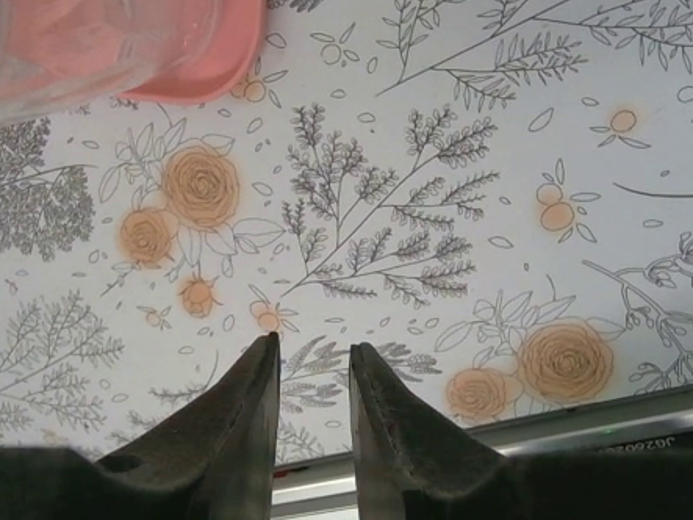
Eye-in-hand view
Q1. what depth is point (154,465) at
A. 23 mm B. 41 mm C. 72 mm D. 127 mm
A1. C

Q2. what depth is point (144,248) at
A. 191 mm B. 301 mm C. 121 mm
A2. B

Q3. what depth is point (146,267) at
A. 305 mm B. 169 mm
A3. A

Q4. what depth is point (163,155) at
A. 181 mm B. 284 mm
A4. B

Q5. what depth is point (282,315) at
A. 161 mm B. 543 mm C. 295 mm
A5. C

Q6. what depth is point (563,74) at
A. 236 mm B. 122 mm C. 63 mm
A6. A

